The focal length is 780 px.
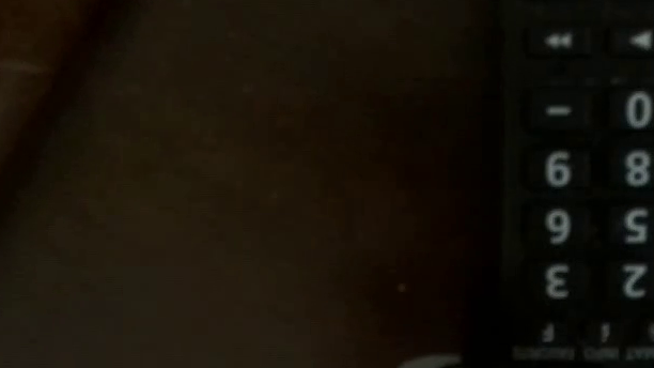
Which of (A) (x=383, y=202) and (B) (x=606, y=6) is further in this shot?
(A) (x=383, y=202)

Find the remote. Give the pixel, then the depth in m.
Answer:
(637,167), 0.135 m

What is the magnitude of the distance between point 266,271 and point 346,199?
2.4 cm

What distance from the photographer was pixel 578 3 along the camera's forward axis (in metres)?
0.136

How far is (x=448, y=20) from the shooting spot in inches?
6.80

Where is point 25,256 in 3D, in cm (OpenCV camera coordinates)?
(-6.6, 1.7, 18.8)

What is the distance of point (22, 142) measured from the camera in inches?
7.17

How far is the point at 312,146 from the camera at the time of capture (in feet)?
0.585

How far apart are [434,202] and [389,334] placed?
32 mm

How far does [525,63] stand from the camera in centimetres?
13.9

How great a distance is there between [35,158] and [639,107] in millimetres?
129

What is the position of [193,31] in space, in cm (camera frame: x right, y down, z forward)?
(-2.8, -3.2, 18.0)

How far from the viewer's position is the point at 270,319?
0.598 feet

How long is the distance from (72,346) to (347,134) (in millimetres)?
79

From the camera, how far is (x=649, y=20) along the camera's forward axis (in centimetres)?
13.4

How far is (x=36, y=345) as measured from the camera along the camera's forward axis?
0.621ft

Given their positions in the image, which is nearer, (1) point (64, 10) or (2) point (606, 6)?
(2) point (606, 6)

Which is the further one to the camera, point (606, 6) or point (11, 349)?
point (11, 349)
